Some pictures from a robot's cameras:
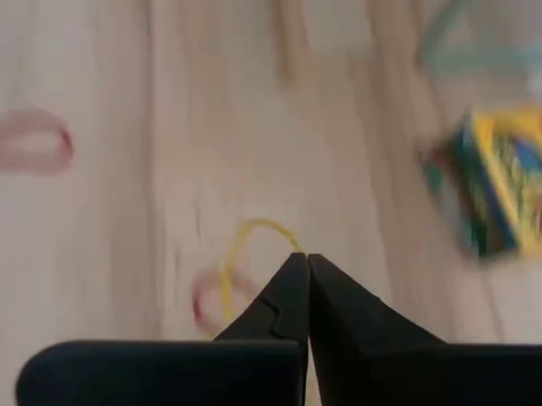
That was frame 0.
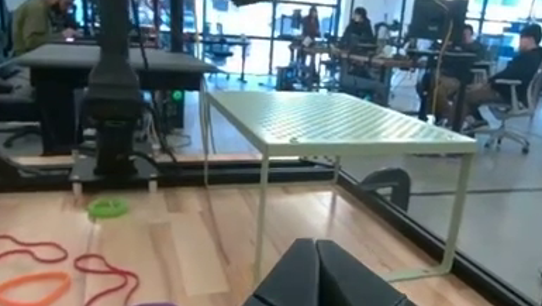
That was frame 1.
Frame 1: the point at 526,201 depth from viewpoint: 3.281 meters
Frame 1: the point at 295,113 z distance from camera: 0.552 meters
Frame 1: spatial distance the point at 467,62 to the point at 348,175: 3.990 meters
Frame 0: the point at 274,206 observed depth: 0.187 meters
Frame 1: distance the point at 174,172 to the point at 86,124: 0.146 meters
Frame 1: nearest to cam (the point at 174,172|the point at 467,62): The point at 174,172
